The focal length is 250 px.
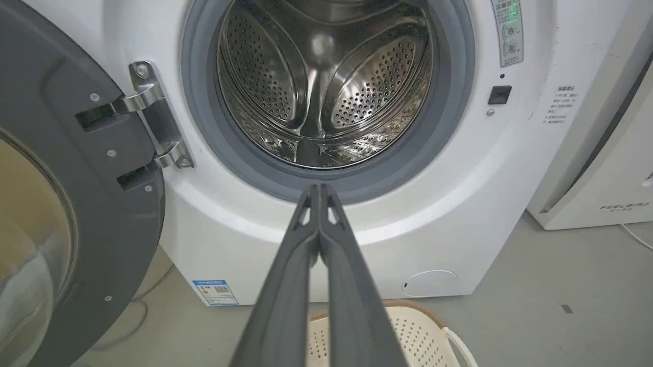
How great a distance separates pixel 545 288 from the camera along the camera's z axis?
23.22 inches

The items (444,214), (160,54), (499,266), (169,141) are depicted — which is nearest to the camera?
(160,54)

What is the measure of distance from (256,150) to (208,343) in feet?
1.478

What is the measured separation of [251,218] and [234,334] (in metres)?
0.313

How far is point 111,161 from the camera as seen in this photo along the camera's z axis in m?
0.262

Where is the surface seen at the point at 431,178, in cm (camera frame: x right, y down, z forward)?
(16.3, 0.3, 37.9)

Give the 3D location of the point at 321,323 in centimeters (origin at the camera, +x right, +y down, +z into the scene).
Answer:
(-0.5, 25.5, 43.2)

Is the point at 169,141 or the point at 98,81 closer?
the point at 98,81

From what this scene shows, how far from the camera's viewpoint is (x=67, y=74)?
212 millimetres

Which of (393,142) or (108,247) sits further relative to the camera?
(393,142)

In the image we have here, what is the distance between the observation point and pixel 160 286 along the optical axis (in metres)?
0.666

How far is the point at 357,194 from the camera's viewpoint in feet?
1.289

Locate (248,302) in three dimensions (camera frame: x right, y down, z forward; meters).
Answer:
(-0.171, 0.287, 0.569)

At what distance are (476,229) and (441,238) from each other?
59mm

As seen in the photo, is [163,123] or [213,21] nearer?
[213,21]

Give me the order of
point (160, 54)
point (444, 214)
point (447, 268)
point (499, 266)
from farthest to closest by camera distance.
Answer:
point (499, 266) > point (447, 268) > point (444, 214) > point (160, 54)

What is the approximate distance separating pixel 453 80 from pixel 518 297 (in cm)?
58.5

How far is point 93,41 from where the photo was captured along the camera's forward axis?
242 millimetres

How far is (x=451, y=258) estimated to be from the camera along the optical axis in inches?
18.44

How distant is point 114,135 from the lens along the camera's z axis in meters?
0.255

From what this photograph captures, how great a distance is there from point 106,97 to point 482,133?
435 mm

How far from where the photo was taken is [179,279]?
678 millimetres

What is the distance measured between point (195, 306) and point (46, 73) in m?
0.587
